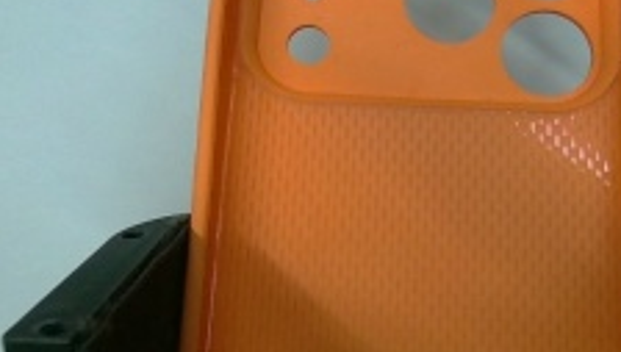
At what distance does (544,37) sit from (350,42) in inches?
2.77

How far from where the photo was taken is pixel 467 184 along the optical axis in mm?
89

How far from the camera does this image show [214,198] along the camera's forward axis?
90mm

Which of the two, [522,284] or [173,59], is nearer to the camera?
[522,284]

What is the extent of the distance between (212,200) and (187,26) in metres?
0.08

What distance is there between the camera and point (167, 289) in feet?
0.26

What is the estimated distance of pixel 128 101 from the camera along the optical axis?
15.5cm

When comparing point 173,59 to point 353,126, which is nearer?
point 353,126

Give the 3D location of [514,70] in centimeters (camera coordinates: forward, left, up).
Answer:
(14.3, -4.9, 2.5)

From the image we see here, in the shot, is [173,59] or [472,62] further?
[173,59]

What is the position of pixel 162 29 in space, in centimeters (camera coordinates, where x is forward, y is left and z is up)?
(16.0, 3.7, 3.7)

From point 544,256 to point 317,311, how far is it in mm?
34

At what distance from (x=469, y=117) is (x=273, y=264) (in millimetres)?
37

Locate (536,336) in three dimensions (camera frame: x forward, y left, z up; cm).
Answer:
(8.3, -3.3, -2.3)

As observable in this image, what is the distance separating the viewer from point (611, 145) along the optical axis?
0.288ft

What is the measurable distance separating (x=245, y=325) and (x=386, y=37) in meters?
0.05

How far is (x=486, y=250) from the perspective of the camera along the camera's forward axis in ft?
0.28

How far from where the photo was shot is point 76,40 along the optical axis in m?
0.16

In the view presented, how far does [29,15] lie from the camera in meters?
0.17

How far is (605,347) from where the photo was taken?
81mm
